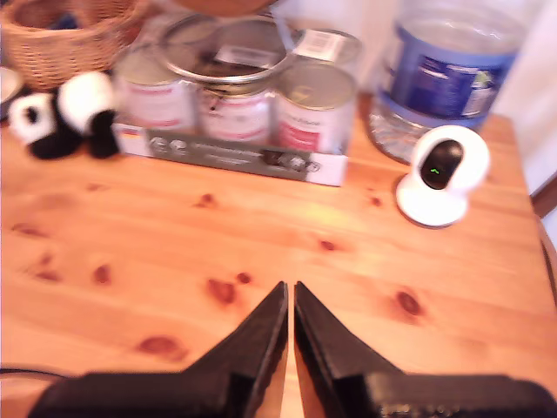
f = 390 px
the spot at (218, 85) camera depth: 0.466m
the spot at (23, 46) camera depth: 0.545m
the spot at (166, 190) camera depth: 0.513m
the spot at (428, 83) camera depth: 0.473m
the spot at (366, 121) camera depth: 0.639m
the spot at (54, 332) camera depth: 0.379m
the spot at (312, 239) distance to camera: 0.471m
